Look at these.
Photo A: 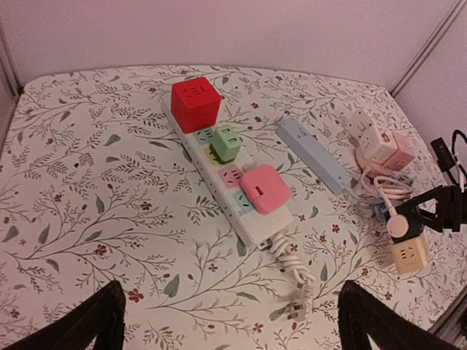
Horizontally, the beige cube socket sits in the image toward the right.
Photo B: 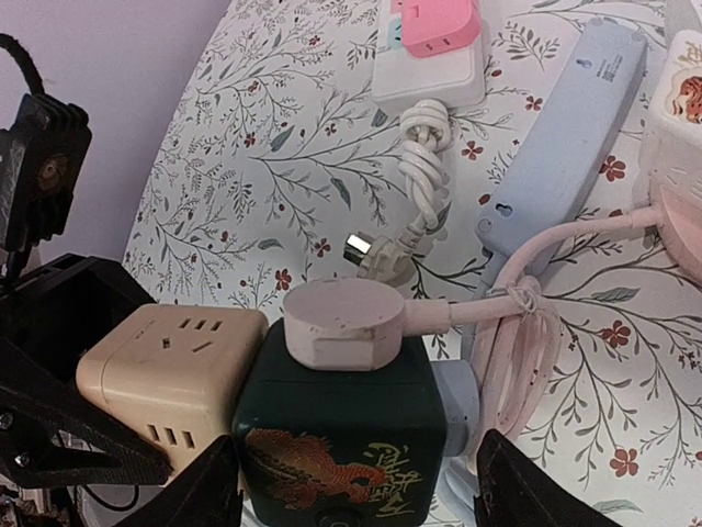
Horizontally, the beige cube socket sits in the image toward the left.
